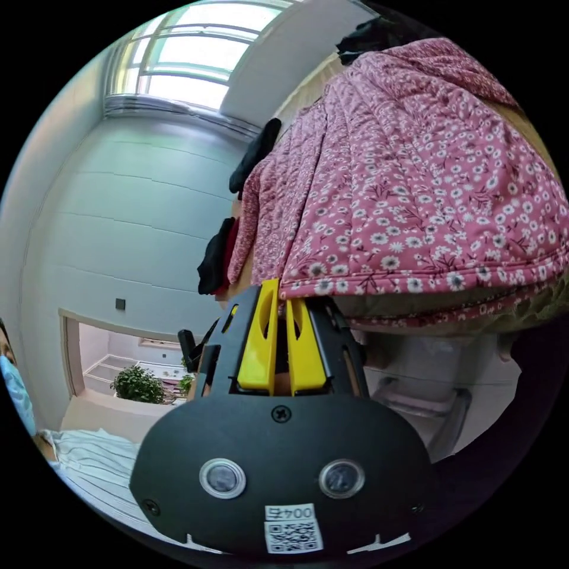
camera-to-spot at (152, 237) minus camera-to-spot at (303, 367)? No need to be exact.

140 cm

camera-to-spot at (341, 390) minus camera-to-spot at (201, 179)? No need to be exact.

-165 cm

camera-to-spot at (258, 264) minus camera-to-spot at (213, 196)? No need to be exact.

-139 cm

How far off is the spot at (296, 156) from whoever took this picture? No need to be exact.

36 cm

